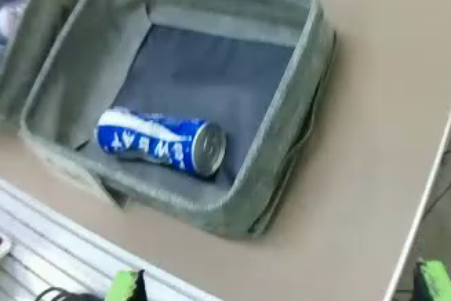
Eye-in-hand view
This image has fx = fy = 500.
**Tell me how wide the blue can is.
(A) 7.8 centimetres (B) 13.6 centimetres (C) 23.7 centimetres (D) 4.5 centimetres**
(D) 4.5 centimetres

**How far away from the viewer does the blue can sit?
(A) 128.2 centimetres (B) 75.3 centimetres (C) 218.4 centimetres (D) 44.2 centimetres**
(D) 44.2 centimetres

